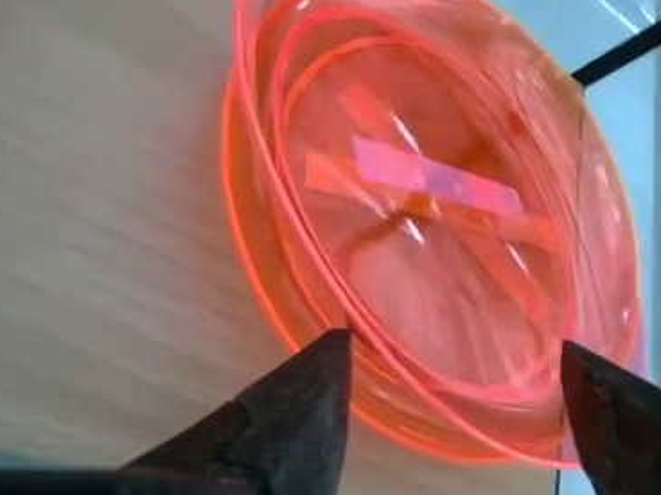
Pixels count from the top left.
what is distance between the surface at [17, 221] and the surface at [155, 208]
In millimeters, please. 28 millimeters
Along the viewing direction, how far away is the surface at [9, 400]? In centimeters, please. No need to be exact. 12 centimeters
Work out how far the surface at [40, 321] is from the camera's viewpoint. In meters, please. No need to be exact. 0.13 meters
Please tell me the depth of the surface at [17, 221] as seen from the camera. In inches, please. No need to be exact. 5 inches
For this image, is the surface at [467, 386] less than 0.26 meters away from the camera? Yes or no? yes
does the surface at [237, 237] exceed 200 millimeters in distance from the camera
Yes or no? no
